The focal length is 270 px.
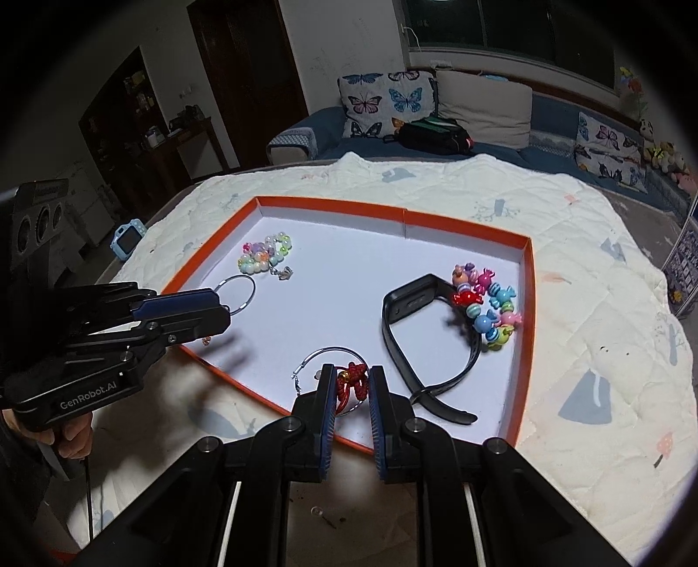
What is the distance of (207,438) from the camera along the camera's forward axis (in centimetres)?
6.7

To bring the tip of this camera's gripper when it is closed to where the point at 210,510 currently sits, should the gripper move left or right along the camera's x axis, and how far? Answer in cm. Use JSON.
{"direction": "left", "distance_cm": 3.5}

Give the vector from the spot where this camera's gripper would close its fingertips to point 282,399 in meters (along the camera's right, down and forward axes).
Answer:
(-0.046, 0.027, 0.035)

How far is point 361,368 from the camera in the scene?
0.412 ft

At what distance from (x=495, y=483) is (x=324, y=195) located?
337 millimetres

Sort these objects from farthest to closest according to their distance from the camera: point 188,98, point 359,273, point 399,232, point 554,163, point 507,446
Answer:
point 188,98
point 554,163
point 399,232
point 359,273
point 507,446

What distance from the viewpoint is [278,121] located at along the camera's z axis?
185.0cm

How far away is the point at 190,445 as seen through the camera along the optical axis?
0.147m

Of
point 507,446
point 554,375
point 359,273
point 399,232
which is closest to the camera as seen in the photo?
point 507,446

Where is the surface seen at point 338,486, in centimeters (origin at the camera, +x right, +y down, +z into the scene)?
(-0.7, 10.5, 12.5)

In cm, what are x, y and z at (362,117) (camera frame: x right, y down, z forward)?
(7.2, -114.8, 137.8)

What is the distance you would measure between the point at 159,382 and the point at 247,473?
0.192 m

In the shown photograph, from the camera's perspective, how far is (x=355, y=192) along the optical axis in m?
0.318

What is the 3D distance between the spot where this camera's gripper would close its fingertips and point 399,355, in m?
0.036

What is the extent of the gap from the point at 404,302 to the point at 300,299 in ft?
0.282

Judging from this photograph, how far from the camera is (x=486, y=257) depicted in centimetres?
21.2

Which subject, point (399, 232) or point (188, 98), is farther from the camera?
point (188, 98)

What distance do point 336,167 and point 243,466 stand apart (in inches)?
14.99

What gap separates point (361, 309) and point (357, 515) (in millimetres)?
141

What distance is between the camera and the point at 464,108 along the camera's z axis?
1.187 m

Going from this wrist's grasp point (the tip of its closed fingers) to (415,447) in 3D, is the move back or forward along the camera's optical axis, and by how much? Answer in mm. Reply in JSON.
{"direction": "back", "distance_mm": 57}

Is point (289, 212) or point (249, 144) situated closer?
point (289, 212)

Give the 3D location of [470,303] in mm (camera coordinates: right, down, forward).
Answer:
(76, 1, 157)

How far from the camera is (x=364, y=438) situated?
0.141 meters

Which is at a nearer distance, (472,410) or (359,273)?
(472,410)

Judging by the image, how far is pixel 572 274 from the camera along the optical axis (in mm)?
179

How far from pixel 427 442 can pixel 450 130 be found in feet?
4.895
